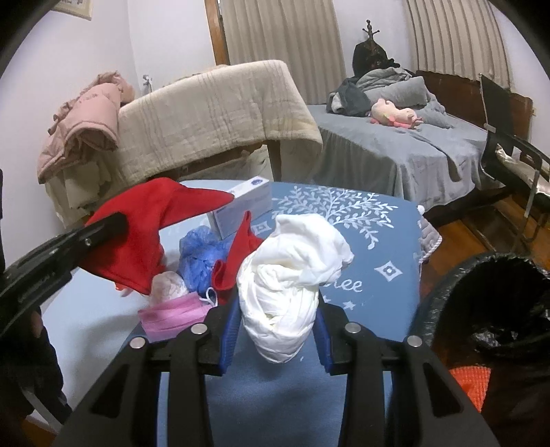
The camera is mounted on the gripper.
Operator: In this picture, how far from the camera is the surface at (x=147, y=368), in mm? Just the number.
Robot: 55
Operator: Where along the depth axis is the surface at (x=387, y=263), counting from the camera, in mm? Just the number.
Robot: 224
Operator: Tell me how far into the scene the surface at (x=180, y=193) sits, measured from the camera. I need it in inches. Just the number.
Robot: 7.1
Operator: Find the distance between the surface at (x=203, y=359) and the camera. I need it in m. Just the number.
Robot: 0.064
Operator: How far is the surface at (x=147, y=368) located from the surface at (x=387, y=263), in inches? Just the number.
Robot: 9.7
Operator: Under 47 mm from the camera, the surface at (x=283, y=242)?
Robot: no
